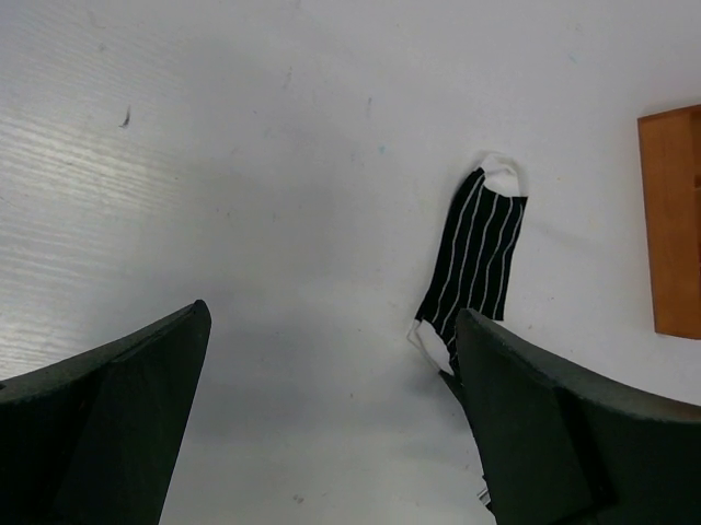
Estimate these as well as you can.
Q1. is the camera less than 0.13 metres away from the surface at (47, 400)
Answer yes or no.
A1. yes

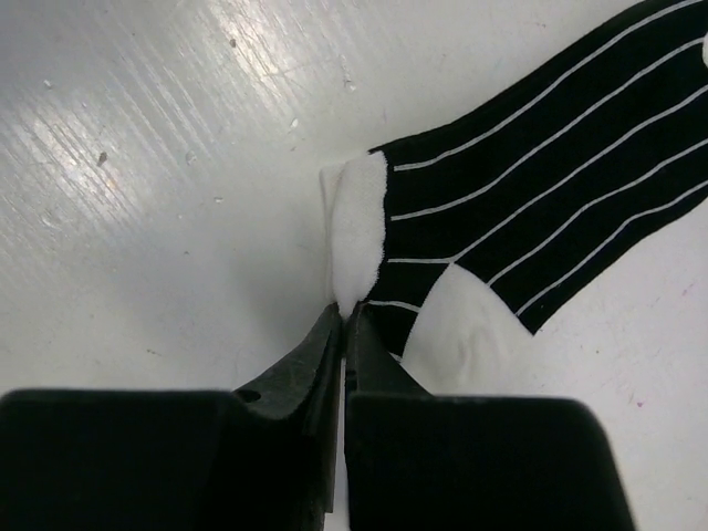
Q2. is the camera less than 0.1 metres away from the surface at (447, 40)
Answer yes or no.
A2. no

